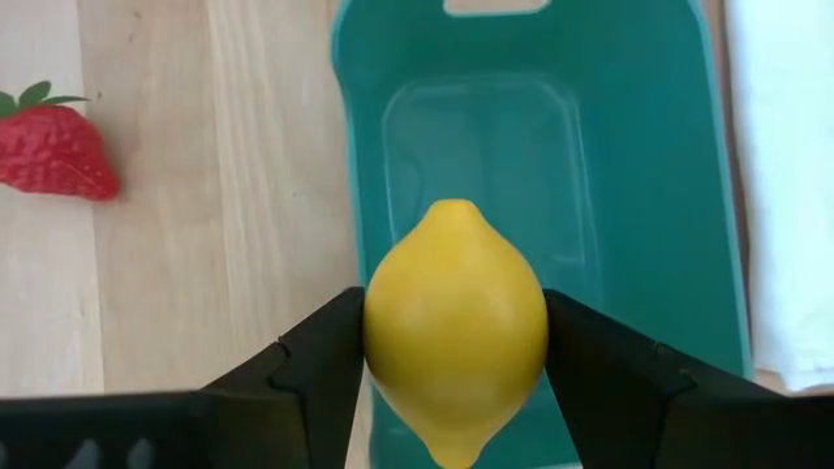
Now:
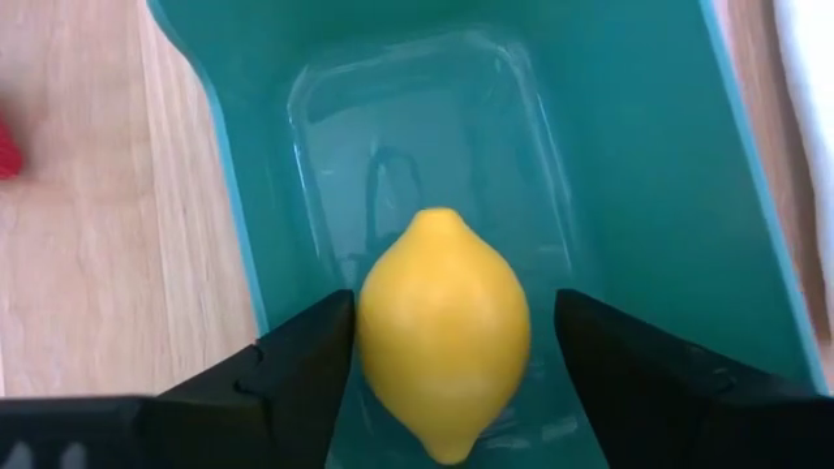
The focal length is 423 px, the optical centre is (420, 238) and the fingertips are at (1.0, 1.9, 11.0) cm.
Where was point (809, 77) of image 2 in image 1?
[755, 145]
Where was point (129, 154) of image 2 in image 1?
[203, 181]
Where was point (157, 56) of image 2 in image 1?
[226, 95]
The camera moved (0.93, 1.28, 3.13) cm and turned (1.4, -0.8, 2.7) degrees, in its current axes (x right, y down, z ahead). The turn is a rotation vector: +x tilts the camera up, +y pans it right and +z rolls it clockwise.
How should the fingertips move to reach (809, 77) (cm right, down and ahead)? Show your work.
Same point in image 1: (755, 145)
Lens distortion: small
Corrected for the turn = (755, 145) rotated by (-1.4, 0.8, -2.7) degrees = (758, 139)
Disparity in y = 139 - 77 = 62 px
Pixels from centre = 139 - 238 = -99 px
Depth = (focal length * move down - pixels from centre * move ahead) / disparity = (423 * 1.28 - (-99) * 3.13) / 62 = (541.44 - (-309.87)) / 62 = 851.31 / 62 = 13.7 cm
Right of the camera ~ 12.8 cm
Down from the camera ~ -5.3 cm
Offset = (right, down, depth) - fingertips = (12.8, -5.3, 13.7) - (1.0, 1.9, 11.0) = (11.8, -7.2, 2.7) cm
Would closing now pinch that exact spot? no
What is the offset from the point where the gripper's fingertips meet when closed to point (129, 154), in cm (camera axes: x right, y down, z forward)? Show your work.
Same point in image 1: (203, 181)
Lens distortion: small
Corrected for the turn = (203, 181) rotated by (-1.4, 0.8, -2.7) degrees = (209, 202)
Disparity in x = 209 - 129 = 80 px
Pixels from centre = 209 - 420 = -211 px
Depth = (focal length * move right - pixels from centre * move ahead) / disparity = (423 * 0.93 - (-211) * 3.13) / 80 = (393.39 - (-660.43)) / 80 = 1053.82 / 80 = 13.2 cm
Right of the camera = (x - centre x) * depth / focal length = (129 - 420) * 13.2 / 423 = -9.1 cm
Down from the camera = (y - centre y) * depth / focal length = (154 - 238) * 13.2 / 423 = -2.6 cm
Offset = (right, down, depth) - fingertips = (-9.1, -2.6, 13.2) - (1.0, 1.9, 11.0) = (-10.1, -4.5, 2.2) cm
Would closing now pinch that exact spot? no
